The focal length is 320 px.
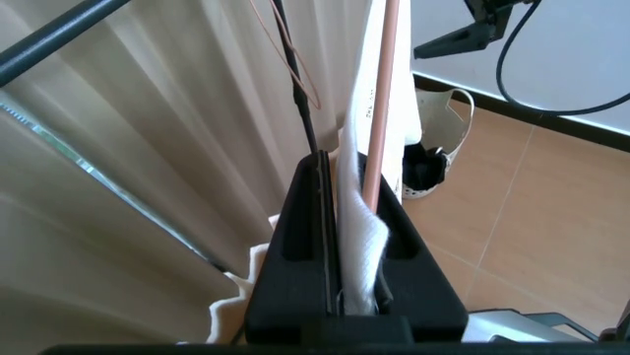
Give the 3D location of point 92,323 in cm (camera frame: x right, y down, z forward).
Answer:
(-55.1, 37.1, 79.3)

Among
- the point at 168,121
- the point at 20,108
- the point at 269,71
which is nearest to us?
the point at 20,108

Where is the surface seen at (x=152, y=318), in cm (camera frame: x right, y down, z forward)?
(-47.5, 42.1, 94.4)

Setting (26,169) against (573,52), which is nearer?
(26,169)

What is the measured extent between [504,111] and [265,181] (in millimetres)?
1223

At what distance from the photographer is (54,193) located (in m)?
0.604

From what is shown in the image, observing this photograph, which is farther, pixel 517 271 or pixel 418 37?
pixel 418 37

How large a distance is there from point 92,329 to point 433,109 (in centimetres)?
140.9

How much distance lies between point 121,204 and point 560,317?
1.262m

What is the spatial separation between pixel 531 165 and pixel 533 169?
0.076 ft

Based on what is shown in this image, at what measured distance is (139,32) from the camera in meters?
0.627

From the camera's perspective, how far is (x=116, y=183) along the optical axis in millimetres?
681

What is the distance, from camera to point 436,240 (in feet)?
4.381

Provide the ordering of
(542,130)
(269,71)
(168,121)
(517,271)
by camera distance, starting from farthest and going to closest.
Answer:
(542,130) > (517,271) > (269,71) > (168,121)

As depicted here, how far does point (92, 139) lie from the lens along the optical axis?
59.4 centimetres

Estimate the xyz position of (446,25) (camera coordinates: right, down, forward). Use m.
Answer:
(0.611, -0.687, 1.459)

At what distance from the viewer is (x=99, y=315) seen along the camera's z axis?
79.4 cm

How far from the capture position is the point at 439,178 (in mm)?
1127

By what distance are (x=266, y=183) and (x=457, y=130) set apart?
2.637 feet

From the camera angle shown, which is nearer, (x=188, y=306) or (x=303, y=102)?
(x=303, y=102)

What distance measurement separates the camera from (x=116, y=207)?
702mm

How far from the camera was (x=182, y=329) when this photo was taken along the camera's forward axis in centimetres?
110.3

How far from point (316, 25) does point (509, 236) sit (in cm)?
109.3
